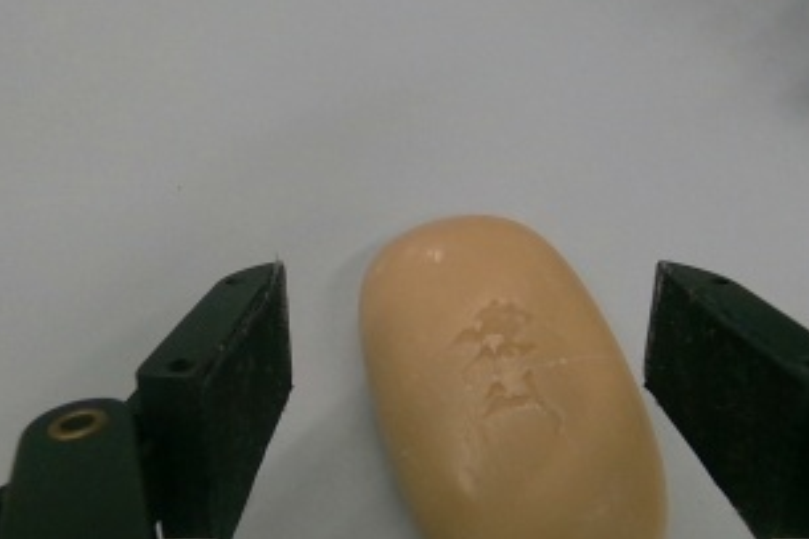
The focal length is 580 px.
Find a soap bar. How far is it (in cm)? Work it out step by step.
Location: (515, 426)
Edges: (388, 447), (629, 373)
Size in the image = sqrt((629 - 388)^2 + (447 - 373)^2) = 252 px
Real size: about 5.2 cm
Depth = focal length * real size / size in the image = 580 * 5.2 / 252 = 12.0 cm
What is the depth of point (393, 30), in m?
0.21
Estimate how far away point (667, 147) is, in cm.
18.8
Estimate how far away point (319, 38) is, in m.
0.21
